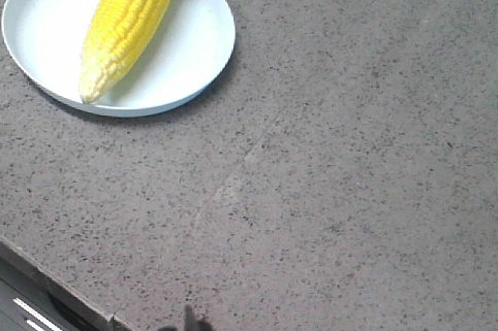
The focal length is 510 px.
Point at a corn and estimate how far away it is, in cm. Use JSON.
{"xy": [126, 20], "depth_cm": 36.9}
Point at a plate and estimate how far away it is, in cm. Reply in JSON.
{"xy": [43, 21], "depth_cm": 42.2}
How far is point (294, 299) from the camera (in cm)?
33.2
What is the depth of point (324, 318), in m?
0.327
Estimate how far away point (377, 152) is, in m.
0.398
